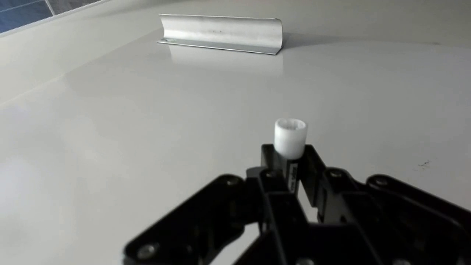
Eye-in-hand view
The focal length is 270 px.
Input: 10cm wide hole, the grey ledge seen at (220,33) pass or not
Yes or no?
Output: yes
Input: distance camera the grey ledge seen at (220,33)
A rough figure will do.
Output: About 57cm.
